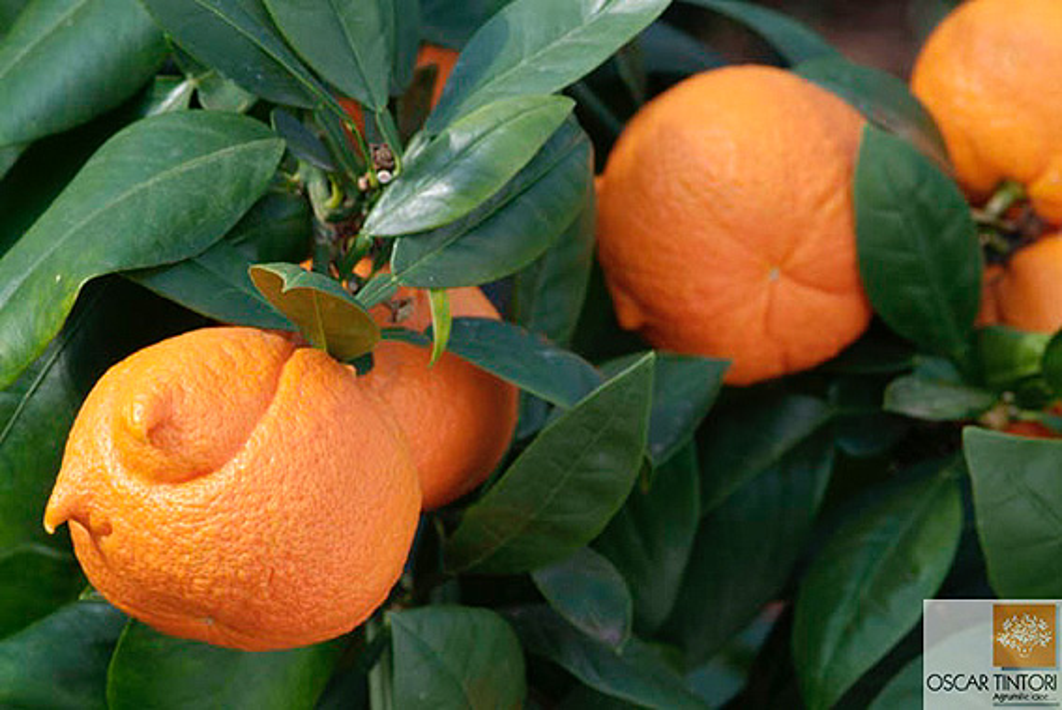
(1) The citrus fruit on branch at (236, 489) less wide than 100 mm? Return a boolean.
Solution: true
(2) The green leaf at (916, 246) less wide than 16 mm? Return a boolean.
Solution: false
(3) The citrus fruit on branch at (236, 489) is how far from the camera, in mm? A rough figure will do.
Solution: 374
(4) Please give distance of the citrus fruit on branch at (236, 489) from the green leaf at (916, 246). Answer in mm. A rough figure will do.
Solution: 228
